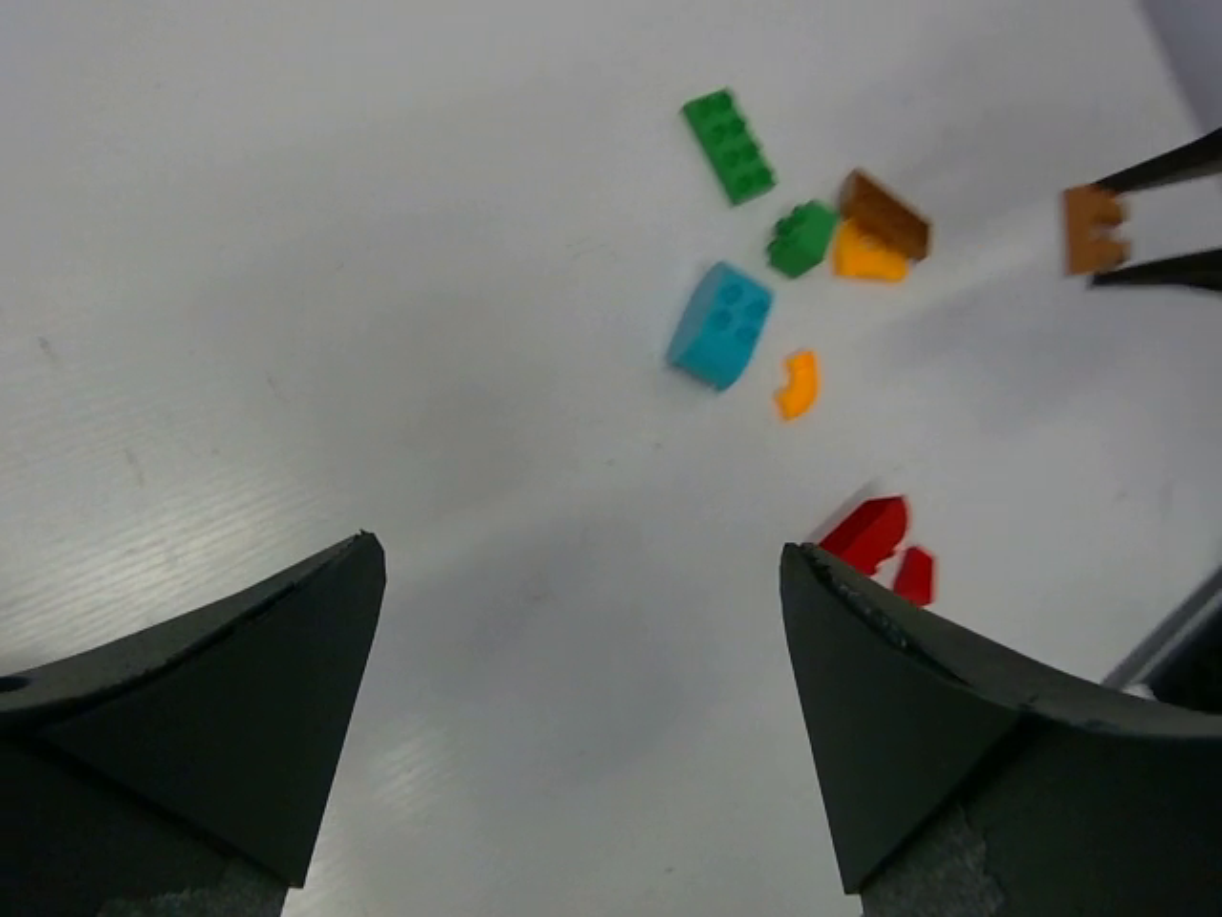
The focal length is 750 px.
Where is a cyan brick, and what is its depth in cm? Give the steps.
Location: (722, 321)
Edge pixels: (694, 378), (746, 275)
Span in the image = √((746 - 694)² + (378 - 275)²) = 115 px
True span ≈ 5.9 cm
Depth = focal length · true span / span in the image = 750 · 5.9 / 115 = 38.5 cm
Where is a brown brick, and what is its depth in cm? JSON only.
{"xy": [1096, 228], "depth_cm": 28.0}
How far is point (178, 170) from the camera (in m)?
0.33
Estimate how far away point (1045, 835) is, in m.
0.06
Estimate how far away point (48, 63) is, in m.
0.32
